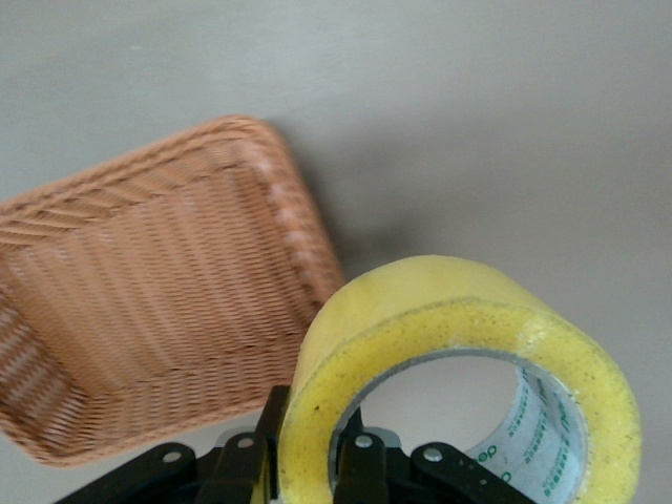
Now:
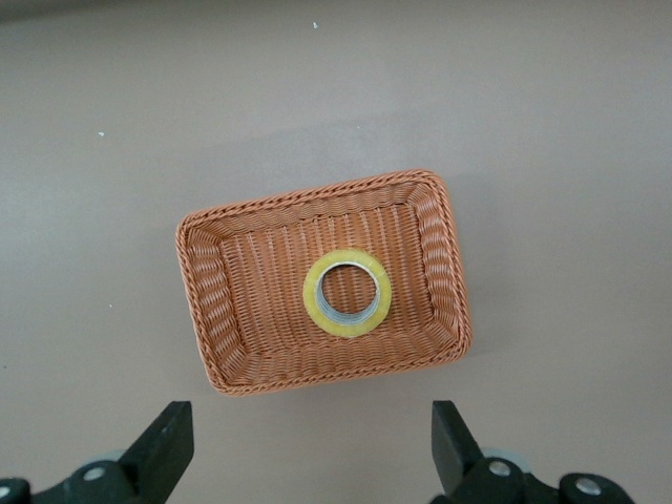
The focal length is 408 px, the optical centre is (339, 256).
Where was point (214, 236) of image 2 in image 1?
out of view
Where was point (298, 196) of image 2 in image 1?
[48, 197]
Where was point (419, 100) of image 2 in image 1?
out of view
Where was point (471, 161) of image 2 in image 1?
[329, 76]
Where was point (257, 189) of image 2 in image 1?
[8, 180]
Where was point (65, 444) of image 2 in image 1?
out of view
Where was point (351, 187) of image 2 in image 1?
[131, 164]
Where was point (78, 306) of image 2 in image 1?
out of view
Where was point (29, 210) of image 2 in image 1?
out of view
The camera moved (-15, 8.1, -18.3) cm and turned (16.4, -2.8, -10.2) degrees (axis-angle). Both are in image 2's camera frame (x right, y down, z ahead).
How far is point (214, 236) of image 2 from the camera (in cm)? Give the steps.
Match in image 1: out of view, so can't triangulate
Depth ≈ 54.5 cm
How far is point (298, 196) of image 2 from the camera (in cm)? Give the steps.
Match in image 1: (48, 197)
Lens distortion: small
Corrected for the turn = (48, 197) rotated by (-16.4, 2.8, 10.2) degrees = (86, 267)
Parallax in x = 86 − 298 = -212 px
Pixels from centre = 86 − 339 = -253 px
Depth = (focal length × move right − pixels from centre × move ahead) ÷ parallax = (408 × (-15) − (-253) × (-18.3)) ÷ (-212) = (-6120 − 4629.9) ÷ (-212) = -10749.9 ÷ (-212) = 50.7 cm
